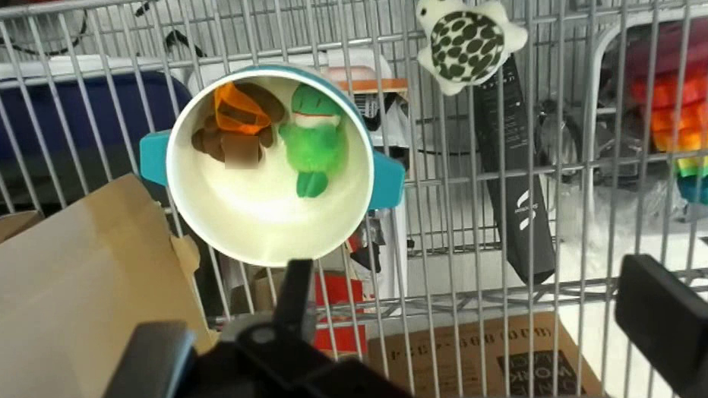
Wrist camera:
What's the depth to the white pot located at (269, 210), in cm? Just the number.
38.6

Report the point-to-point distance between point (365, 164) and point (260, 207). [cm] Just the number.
9.1

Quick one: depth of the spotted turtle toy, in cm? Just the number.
33.3

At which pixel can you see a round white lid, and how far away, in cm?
No round white lid visible

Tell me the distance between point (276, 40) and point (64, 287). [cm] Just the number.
75.5

